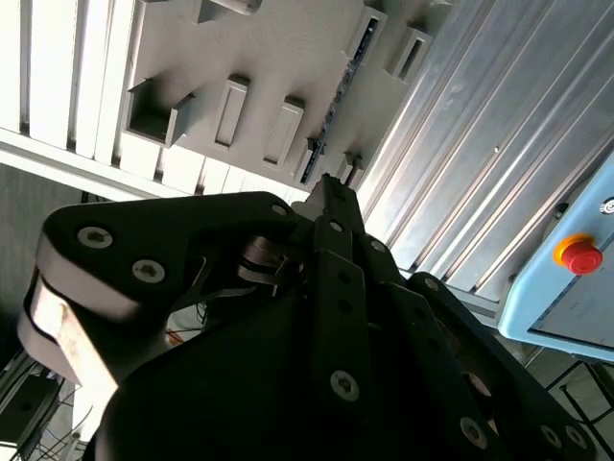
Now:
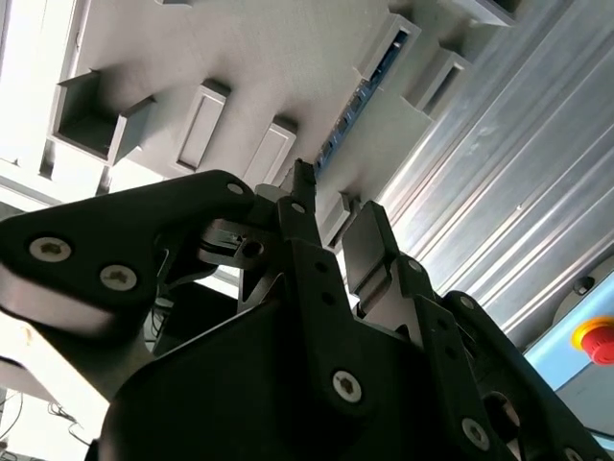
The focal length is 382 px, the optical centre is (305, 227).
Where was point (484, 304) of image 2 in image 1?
[479, 239]
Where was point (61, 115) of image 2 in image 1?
[131, 114]
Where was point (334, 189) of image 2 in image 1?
[339, 151]
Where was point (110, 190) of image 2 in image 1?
[165, 172]
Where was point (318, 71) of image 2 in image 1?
[314, 58]
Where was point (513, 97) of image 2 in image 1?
[474, 58]
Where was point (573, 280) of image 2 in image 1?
[553, 208]
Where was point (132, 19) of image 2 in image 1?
[173, 37]
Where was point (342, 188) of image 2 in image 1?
[345, 149]
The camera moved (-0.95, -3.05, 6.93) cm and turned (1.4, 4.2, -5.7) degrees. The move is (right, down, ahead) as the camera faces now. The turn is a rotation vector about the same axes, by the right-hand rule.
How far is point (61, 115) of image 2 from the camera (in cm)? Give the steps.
Same point in image 1: (131, 114)
Lens distortion: small
Without the rotation = (131, 114) rotated by (-1.4, -4.2, 5.7) degrees = (110, 102)
Shift in x = 110 - 61 = 49 px
Pixels from centre = 110 - 305 = -195 px
Depth = (focal length * move right - pixels from centre * move ahead) / shift = (382 * (-0.95) - (-195) * 6.93) / 49 = (-362.9 - (-1351.35)) / 49 = 988.45 / 49 = 20.2 cm
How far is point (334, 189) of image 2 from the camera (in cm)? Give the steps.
Same point in image 1: (339, 151)
Lens distortion: small
Without the rotation = (339, 151) rotated by (-1.4, -4.2, 5.7) degrees = (318, 163)
Shift in y = 163 - 189 = -26 px
Pixels from centre = 163 - 227 = -64 px
Depth = (focal length * move down - pixels from centre * move ahead) / shift = (382 * (-3.05) - (-64) * 6.93) / (-26) = (-1165.1 - (-443.52)) / (-26) = -721.58 / (-26) = 27.8 cm
